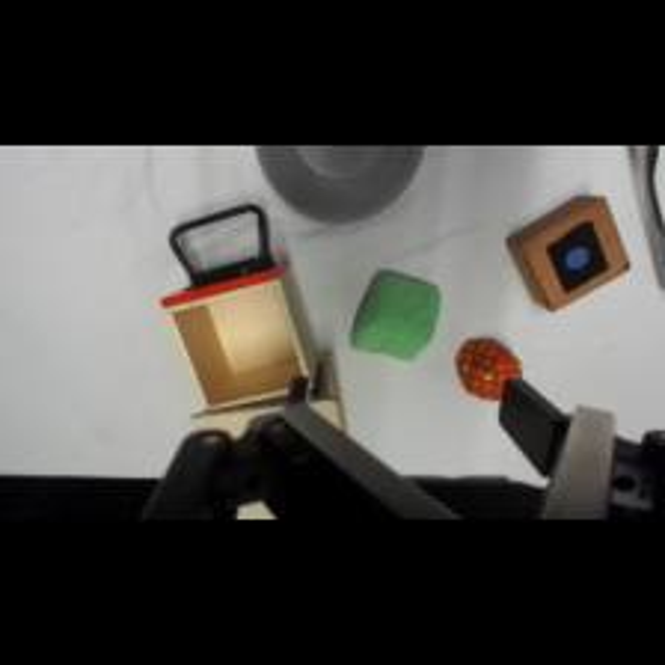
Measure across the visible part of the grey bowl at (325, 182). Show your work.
Real size ≈ 12.8 cm
Edge pixels: (274, 184), (408, 184)
Size in pixels = 408 − 274 = 134 px
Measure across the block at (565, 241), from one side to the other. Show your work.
Real size ≈ 9.4 cm
Edge pixels: (550, 215), (592, 290)
Size in pixels = √((592 − 550)² + (290 − 215)²) = 86 px
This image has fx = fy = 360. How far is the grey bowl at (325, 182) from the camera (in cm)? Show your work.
Distance from the camera = focal length × real size / size in pixels = 360 × 12.8 / 134 = 34.4 cm
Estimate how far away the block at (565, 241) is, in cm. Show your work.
Distance from the camera = focal length × real size / size in pixels = 360 × 9.4 / 86 = 39.3 cm
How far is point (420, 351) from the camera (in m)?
0.412
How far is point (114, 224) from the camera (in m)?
0.392
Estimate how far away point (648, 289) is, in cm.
42.4
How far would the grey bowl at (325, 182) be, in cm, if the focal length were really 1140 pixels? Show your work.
Distance from the camera = focal length × real size / size in pixels = 1140 × 12.8 / 134 = 108.9 cm
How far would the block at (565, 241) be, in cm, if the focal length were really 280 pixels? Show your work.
Distance from the camera = focal length × real size / size in pixels = 280 × 9.4 / 86 = 30.6 cm
